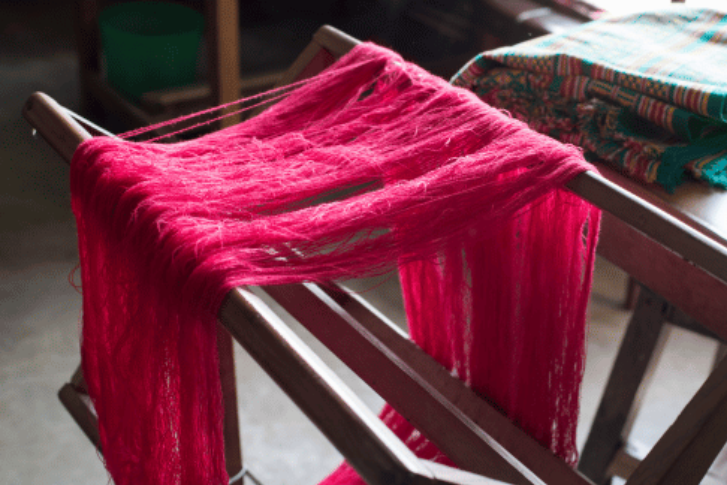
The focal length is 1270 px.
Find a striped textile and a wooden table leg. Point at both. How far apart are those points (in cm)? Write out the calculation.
Striped textile: at (646, 89), depth ≈ 121.3 cm
Wooden table leg: at (623, 386), depth ≈ 156.3 cm
Offset across the image ≈ 31.0 cm
Depth offset = 156.3 - 121.3 = 35.0 cm
Straight-line distance = √(offset across the image² + depth offset²) = √(31.0² + 35.0²) = 46.8 cm
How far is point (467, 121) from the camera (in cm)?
115.8
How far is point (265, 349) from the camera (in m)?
0.946
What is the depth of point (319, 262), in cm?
101.8
